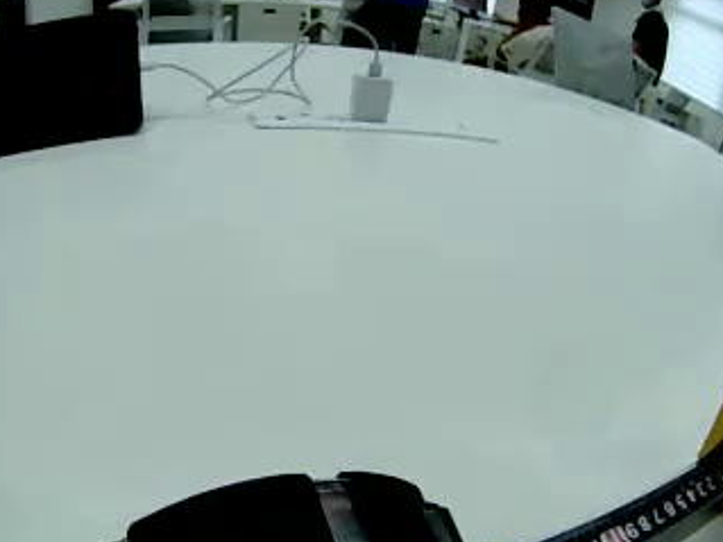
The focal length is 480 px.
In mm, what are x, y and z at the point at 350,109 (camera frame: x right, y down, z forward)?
(-11, -197, 568)

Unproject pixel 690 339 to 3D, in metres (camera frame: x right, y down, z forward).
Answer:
(0.245, 0.042, 0.294)

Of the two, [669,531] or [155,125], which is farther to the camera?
[155,125]

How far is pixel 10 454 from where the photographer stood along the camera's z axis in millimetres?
140

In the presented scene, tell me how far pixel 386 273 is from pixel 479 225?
0.115 m

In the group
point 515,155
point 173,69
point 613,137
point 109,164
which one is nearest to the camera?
point 109,164

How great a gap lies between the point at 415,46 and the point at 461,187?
289.9 cm

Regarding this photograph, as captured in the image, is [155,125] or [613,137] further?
[613,137]

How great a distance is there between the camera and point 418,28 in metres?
2.853

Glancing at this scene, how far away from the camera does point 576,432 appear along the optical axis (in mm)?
205

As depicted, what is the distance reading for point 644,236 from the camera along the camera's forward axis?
0.430 meters

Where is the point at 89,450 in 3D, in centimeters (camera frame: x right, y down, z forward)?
(-10.3, 6.7, 15.3)

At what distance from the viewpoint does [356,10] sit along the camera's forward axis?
279.3cm

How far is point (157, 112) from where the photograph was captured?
48.3 cm

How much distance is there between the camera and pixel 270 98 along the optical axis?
57.1 cm

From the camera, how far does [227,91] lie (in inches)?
22.60

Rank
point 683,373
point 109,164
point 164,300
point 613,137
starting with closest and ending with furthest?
point 164,300 → point 683,373 → point 109,164 → point 613,137

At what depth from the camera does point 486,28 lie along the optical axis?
313.6 cm

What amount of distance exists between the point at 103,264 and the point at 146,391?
10.3 centimetres

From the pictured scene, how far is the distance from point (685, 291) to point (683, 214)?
0.256 m

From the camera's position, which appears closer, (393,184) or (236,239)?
(236,239)

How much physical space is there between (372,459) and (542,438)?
8.2 centimetres

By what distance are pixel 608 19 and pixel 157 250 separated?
6.726 metres
